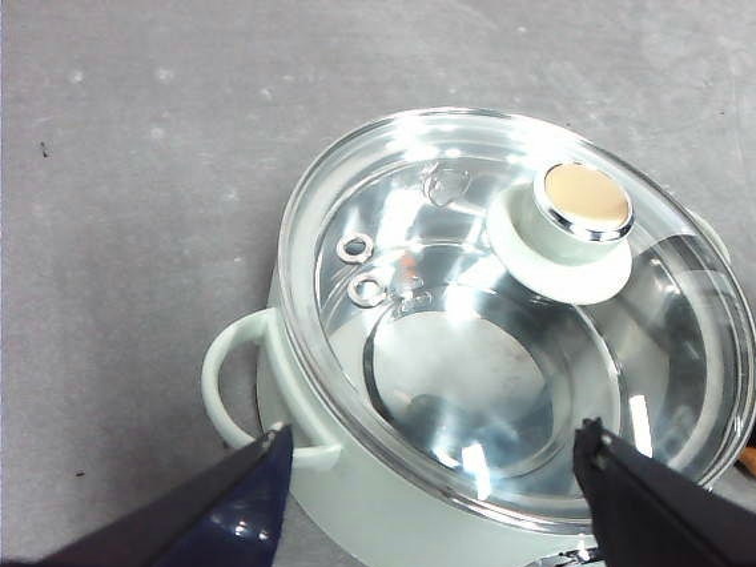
the pot at 399,531 or the lid at 518,320 closer to fingers
The pot.
